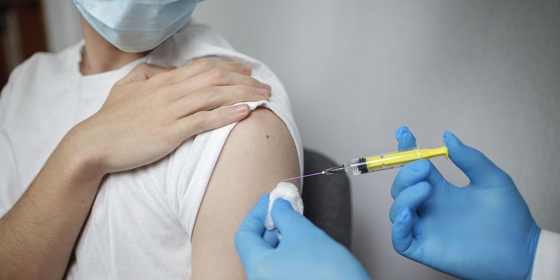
Camera-to-syringe near (383, 162) range (centimeters)? Format: JSON
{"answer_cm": 31.2}
Camera-to-dark gray chair backrest range (centimeters)? Format: JSON
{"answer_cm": 46.3}
Camera-to-white cotton ball range (centimeters)? Format: JSON
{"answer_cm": 31.3}
